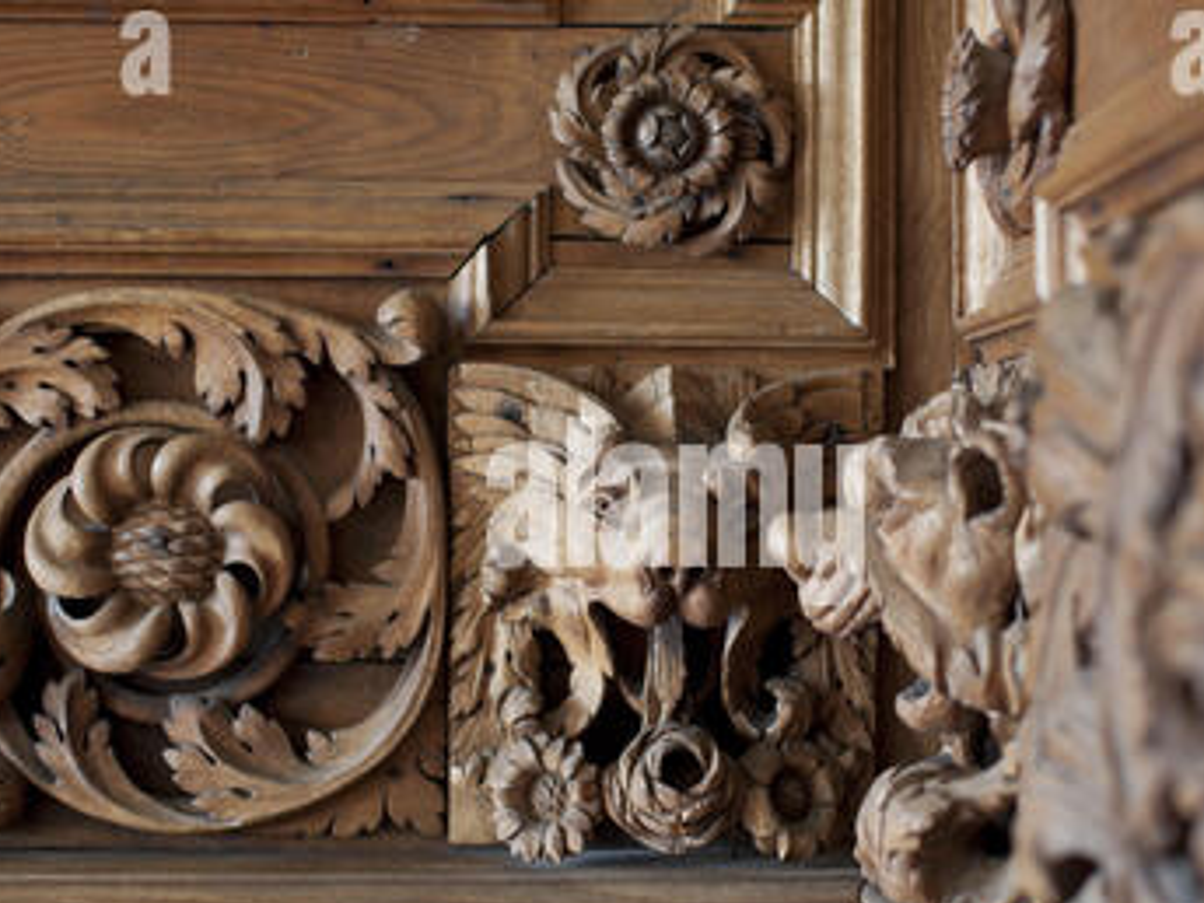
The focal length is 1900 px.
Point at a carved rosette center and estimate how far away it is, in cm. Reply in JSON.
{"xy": [162, 554], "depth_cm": 82.4}
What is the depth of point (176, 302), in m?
0.839
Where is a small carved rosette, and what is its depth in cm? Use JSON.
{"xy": [670, 141], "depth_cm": 83.7}
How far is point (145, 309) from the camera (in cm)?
84.1
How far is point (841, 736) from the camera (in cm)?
82.6
